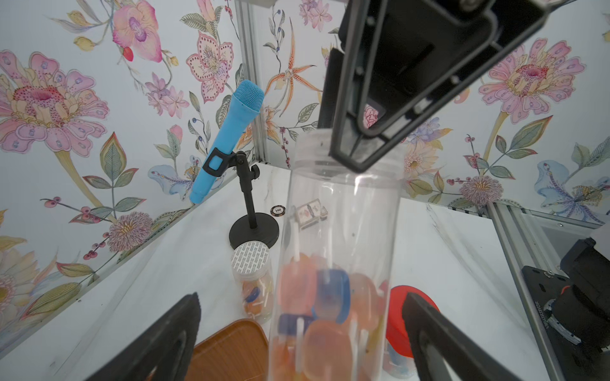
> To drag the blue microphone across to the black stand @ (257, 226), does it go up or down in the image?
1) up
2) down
2) down
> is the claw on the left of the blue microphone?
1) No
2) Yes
1) No
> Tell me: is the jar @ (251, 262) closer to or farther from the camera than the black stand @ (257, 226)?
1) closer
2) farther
1) closer
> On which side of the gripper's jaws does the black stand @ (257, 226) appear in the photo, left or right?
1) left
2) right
1) left
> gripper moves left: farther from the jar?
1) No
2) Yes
1) No
